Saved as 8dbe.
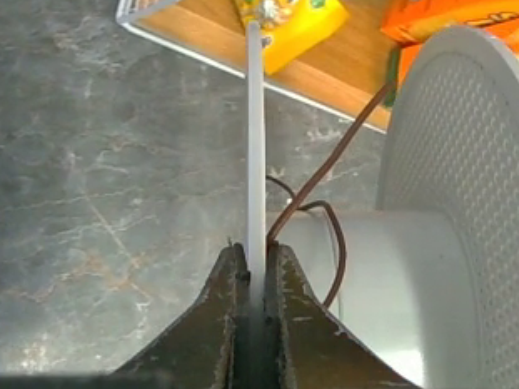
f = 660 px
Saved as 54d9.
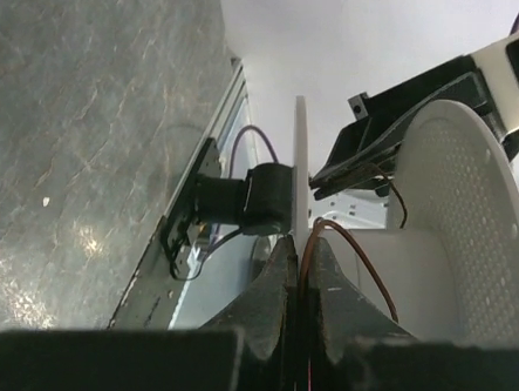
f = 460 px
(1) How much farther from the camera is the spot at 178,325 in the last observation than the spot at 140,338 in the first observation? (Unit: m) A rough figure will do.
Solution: 0.20
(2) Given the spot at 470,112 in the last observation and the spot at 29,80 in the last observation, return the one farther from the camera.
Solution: spot at 29,80 in the last observation
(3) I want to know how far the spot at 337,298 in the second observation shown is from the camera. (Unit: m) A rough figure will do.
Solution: 0.09
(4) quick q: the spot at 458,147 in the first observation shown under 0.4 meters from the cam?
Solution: yes
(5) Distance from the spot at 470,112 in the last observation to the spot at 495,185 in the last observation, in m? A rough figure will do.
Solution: 0.03
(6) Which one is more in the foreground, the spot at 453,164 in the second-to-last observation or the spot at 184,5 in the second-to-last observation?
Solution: spot at 453,164 in the second-to-last observation
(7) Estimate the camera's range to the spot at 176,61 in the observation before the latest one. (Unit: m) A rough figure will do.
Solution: 0.41
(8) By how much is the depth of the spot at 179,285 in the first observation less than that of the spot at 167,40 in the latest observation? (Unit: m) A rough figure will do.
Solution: 0.11
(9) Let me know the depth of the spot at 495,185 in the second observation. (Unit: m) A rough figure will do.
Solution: 0.14
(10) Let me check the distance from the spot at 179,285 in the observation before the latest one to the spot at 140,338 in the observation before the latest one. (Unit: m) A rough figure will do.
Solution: 0.04
